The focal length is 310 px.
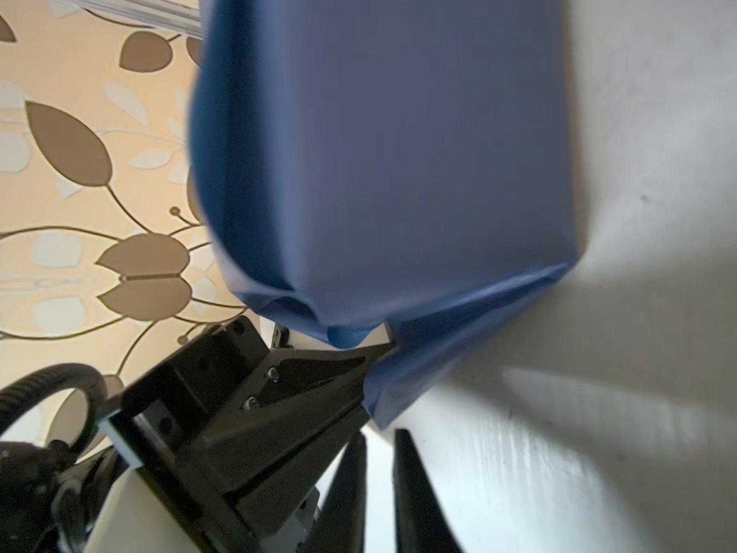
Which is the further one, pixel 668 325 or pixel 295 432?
pixel 295 432

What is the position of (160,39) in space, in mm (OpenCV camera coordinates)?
(-406, -436, 610)

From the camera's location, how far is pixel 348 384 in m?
0.129

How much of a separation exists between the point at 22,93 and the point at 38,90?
2.1 centimetres

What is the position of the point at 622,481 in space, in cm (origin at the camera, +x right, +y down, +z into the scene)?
(6.2, 4.7, 7.4)

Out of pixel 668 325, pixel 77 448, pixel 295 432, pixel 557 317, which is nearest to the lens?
pixel 668 325

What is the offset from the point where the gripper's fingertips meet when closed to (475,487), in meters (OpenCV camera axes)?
(0.038, 0.027, 0.023)

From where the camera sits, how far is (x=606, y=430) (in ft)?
0.250

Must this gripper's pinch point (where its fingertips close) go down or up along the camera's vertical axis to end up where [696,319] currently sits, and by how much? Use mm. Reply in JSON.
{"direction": "up", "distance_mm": 40}

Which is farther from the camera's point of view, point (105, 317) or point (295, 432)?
point (105, 317)

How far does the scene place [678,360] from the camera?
0.063 m

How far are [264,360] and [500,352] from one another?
123mm

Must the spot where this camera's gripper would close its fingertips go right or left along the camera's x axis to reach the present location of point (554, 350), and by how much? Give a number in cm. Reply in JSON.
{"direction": "right", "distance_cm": 5.1}

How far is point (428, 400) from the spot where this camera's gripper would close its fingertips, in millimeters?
54

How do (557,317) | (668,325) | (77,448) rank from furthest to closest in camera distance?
1. (77,448)
2. (557,317)
3. (668,325)

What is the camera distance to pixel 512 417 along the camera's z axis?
0.101m

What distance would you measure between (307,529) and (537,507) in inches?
4.80

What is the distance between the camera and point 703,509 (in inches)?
2.40

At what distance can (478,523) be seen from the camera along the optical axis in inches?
4.63

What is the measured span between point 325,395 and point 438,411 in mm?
50

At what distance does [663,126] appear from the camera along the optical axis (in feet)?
0.190

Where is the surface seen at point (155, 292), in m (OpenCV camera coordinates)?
(-0.398, 0.027, 0.596)

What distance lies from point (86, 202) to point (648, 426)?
2.469ft

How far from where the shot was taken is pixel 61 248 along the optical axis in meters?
0.539

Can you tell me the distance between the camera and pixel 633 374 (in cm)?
7.0

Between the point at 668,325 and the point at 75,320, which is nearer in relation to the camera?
the point at 668,325

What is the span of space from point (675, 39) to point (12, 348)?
0.781 m
